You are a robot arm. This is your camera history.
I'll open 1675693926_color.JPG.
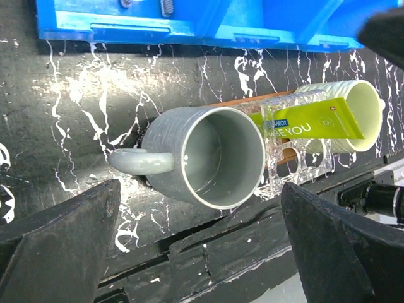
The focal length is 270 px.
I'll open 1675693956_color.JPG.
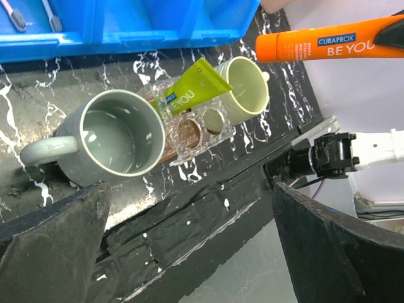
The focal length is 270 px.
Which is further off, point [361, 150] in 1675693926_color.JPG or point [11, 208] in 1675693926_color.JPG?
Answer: That's point [361, 150] in 1675693926_color.JPG.
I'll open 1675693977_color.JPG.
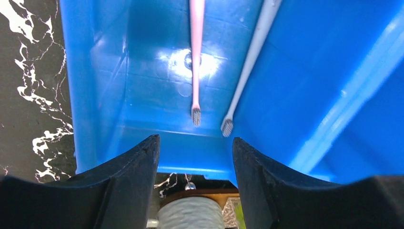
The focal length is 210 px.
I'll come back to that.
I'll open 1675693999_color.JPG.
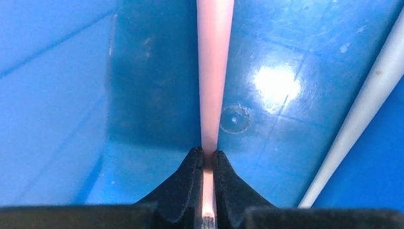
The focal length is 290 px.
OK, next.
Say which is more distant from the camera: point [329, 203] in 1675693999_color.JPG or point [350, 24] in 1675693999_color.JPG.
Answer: Looks like point [329, 203] in 1675693999_color.JPG.
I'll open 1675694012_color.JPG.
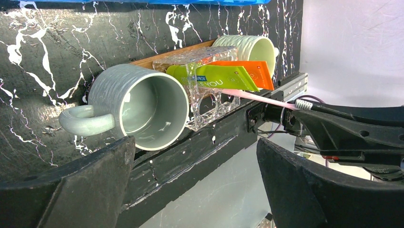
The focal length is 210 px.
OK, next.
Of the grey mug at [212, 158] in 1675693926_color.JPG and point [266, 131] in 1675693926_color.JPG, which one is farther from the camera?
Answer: The grey mug at [212, 158] in 1675693926_color.JPG.
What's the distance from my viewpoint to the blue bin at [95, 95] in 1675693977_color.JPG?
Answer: I'd say 12.0 cm.
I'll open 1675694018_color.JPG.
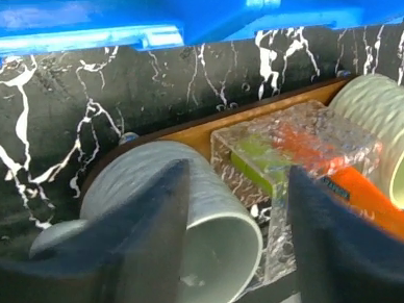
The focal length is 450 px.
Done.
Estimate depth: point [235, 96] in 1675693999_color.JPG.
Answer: It's roughly 13.6 cm from the lens.
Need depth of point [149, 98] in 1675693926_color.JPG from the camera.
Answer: 31.8 cm.
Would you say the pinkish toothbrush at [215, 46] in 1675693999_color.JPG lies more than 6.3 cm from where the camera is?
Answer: yep
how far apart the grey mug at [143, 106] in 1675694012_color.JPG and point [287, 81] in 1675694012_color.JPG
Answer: About 55.6 cm apart.
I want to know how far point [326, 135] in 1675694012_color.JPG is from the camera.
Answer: Looks like 27.3 cm.
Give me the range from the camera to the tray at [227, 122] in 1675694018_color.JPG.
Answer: About 35.1 cm from the camera.
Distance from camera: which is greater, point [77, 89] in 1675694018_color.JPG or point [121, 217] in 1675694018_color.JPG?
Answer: Point [77, 89] in 1675694018_color.JPG, by depth.
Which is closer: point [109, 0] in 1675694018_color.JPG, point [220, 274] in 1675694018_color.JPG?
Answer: Point [109, 0] in 1675694018_color.JPG is in front.
